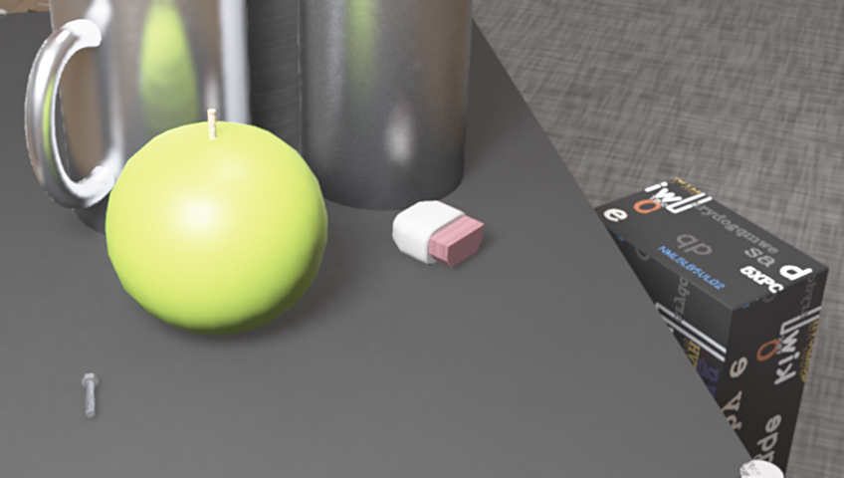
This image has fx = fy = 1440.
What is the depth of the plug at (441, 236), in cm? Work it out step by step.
Physical size ≈ 3.3 cm
Edges: (397, 217), (474, 251)
Size in pixels = √((474 - 397)² + (251 - 217)²) = 84 px
Distance from the camera = focal length · physical size / size in pixels = 1440 · 3.3 / 84 = 56.6 cm
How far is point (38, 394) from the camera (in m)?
0.48
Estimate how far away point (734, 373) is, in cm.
63.3
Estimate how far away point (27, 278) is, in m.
0.54
